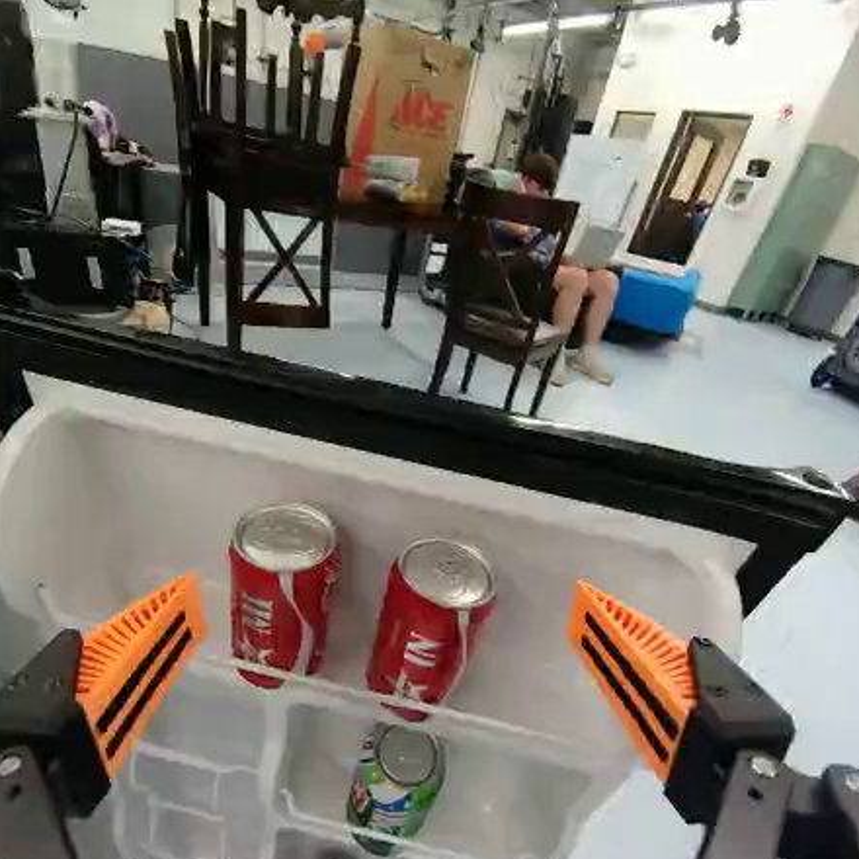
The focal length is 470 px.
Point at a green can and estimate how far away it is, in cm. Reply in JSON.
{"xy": [397, 785], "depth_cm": 32.2}
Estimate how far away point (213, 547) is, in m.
0.295
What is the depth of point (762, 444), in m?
2.467
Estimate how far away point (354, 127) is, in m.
1.963
